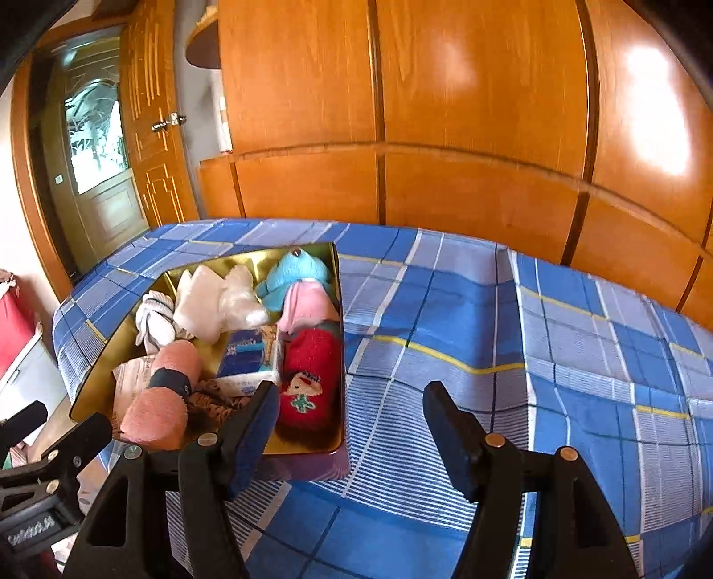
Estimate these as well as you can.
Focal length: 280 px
(1) What's the distance to pixel column 407, row 510 from the camera position? Spell it out.
Solution: six inches
(2) I'd like the distance from the camera to pixel column 428, row 182. Spell it out.
Solution: eighteen inches
(3) Pixel column 339, row 162 or pixel column 266, row 465, farther from camera?
Solution: pixel column 339, row 162
(4) Of pixel column 197, row 335 and pixel column 440, row 179, which one is farther from the camera?
Solution: pixel column 440, row 179
